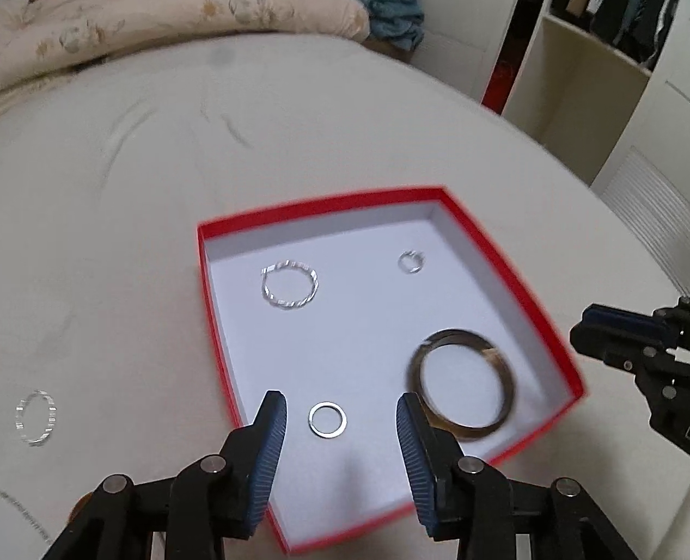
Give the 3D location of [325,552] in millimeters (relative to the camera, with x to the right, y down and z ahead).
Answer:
(-10, 141, 133)

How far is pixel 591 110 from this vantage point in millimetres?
1155

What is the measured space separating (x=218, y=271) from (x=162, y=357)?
0.253 feet

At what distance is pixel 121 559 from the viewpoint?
0.038 m

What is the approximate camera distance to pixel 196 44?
0.807m

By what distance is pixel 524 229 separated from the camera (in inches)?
13.50

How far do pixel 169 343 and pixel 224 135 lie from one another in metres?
0.294

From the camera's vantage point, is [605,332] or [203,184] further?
[203,184]

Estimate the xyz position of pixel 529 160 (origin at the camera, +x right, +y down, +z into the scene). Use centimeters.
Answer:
(31.8, -21.5, 49.6)

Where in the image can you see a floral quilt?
(154, 20)

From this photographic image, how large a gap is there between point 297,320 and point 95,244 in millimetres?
205

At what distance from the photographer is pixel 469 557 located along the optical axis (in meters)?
0.044

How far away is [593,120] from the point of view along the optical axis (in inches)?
46.05

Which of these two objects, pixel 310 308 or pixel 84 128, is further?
pixel 84 128

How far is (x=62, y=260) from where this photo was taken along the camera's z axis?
0.742 feet

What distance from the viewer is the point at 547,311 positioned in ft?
0.876

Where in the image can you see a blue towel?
(394, 12)

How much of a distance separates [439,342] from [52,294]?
1.029 ft
